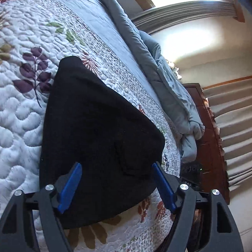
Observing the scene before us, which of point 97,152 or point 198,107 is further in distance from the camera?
point 198,107

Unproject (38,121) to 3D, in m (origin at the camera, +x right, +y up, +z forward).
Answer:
(-0.104, 0.007, 0.114)

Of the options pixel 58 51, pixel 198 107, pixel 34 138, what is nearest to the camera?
pixel 34 138

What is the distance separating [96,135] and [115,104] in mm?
61

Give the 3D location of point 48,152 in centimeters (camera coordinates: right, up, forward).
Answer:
(-7.5, -2.5, 9.7)

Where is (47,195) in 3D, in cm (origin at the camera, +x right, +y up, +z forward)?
(-5.1, -4.5, 5.5)

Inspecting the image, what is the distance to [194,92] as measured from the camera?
5.251 ft

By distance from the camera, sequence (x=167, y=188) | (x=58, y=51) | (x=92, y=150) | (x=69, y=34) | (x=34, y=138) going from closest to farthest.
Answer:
(x=167, y=188)
(x=34, y=138)
(x=92, y=150)
(x=58, y=51)
(x=69, y=34)

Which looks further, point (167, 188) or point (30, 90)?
point (30, 90)

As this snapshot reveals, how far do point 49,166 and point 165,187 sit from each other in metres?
0.106

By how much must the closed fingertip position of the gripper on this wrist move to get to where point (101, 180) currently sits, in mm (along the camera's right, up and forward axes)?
(-20, -28, 10)

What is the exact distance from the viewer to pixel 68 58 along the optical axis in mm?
145

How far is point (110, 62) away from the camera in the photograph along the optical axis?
0.376 m

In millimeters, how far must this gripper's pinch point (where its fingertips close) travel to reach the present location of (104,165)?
29

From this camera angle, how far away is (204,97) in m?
1.506

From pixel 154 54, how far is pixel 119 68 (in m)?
0.694

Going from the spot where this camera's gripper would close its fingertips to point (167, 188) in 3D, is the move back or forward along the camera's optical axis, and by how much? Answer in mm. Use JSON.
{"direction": "back", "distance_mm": 52}

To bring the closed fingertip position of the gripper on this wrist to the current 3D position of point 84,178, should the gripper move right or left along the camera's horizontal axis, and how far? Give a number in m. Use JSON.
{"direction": "left", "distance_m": 0.037}

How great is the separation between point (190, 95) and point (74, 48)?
5.875 ft

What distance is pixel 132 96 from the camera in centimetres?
43.6

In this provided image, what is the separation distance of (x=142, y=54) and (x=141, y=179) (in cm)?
84.2

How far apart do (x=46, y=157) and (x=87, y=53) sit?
28.0 cm

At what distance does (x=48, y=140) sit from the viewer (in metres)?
0.100

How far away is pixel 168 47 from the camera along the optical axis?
1.587 meters

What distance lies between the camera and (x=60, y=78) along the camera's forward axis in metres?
0.125

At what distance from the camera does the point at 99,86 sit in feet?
0.521

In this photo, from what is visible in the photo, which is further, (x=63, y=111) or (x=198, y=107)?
(x=198, y=107)
